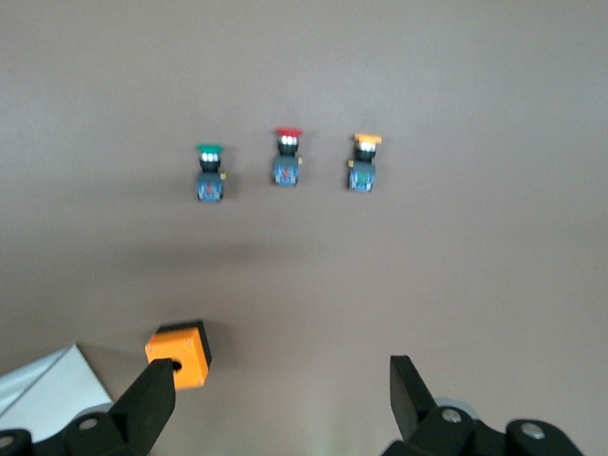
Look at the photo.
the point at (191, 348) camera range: 53.3 cm
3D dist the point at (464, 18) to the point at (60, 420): 78.2 cm
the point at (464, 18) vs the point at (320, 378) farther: The point at (320, 378)
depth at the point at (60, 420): 50.2 cm
